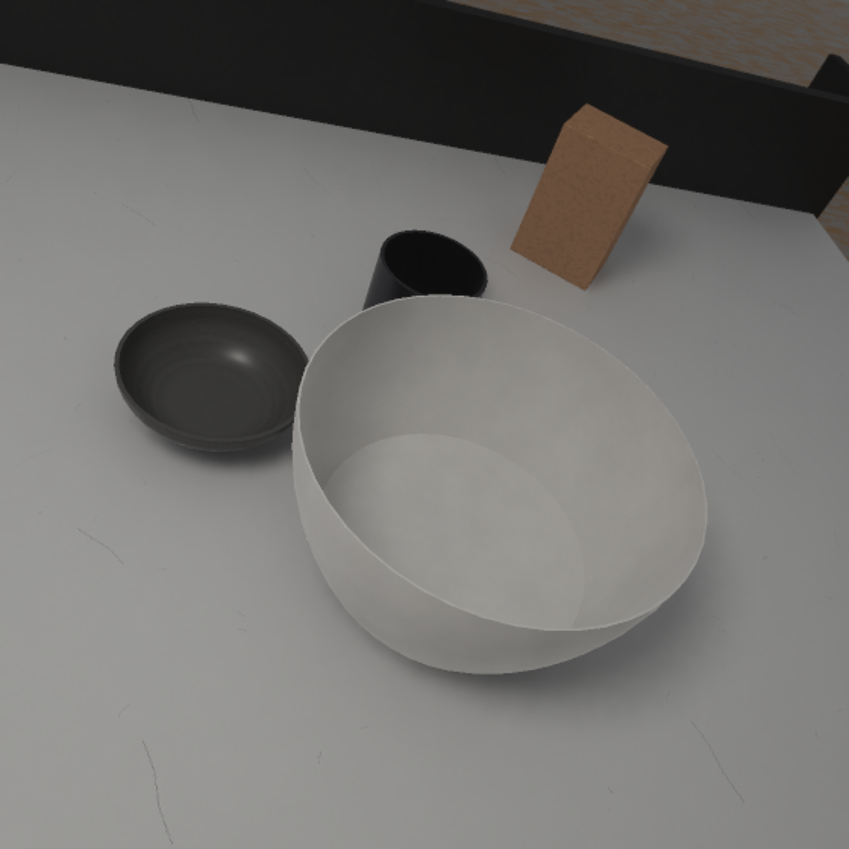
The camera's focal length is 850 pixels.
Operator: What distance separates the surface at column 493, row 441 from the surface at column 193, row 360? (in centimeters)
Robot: 24
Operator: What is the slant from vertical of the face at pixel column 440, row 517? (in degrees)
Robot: 90
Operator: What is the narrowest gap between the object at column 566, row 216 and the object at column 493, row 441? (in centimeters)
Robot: 24
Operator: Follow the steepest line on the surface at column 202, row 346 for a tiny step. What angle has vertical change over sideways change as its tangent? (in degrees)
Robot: 39
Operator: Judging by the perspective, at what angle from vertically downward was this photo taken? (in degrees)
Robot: 45
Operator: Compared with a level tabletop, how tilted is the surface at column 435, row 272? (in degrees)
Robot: 90
